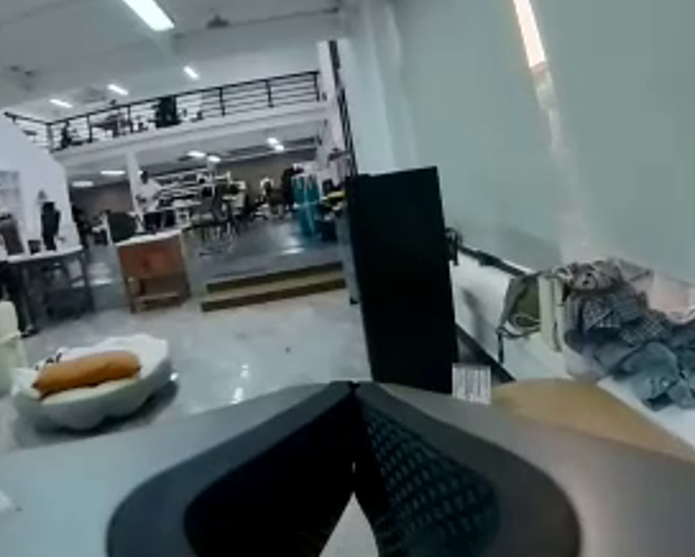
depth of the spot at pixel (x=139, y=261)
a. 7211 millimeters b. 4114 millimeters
b
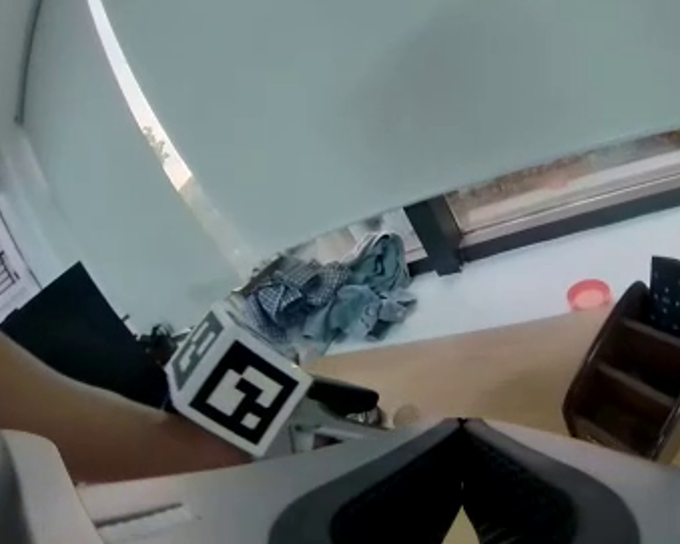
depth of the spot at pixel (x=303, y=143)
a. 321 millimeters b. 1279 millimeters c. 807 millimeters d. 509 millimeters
c
